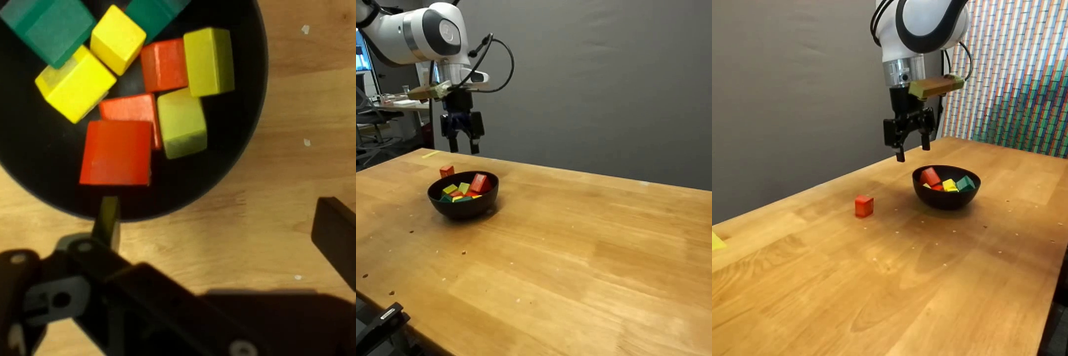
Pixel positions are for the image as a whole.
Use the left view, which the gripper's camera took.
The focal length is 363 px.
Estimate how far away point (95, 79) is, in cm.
23.2
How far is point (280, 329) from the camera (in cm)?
8.3
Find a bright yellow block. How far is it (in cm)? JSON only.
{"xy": [118, 40], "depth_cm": 22.2}
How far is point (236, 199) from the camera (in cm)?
27.8
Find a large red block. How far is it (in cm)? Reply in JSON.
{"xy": [116, 153], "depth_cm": 22.0}
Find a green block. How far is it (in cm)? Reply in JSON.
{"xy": [60, 32], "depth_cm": 21.7}
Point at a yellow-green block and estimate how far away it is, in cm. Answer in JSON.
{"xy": [208, 61], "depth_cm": 21.0}
